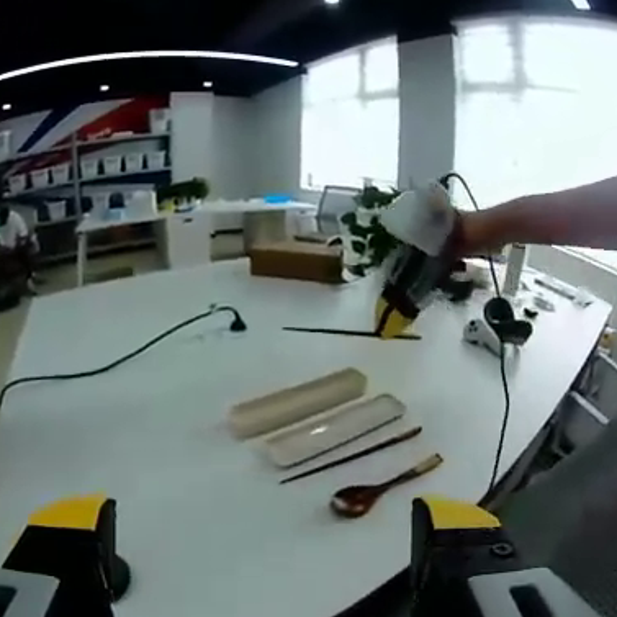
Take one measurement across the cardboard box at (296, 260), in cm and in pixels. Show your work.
True size: about 32.2 cm
Edge pixels: (249, 255), (341, 265)
Apparent size = sqrt((341 - 249)^2 + (265 - 255)^2) = 93 px
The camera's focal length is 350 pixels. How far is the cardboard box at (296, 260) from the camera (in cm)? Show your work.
Distance = focal length * true size / apparent size = 350 * 32.2 / 93 = 121.2 cm
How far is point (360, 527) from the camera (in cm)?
34.2
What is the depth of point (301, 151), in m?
4.615
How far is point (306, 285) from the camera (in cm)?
107.6
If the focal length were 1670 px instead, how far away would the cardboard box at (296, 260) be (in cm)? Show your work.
Distance = focal length * true size / apparent size = 1670 * 32.2 / 93 = 578.2 cm
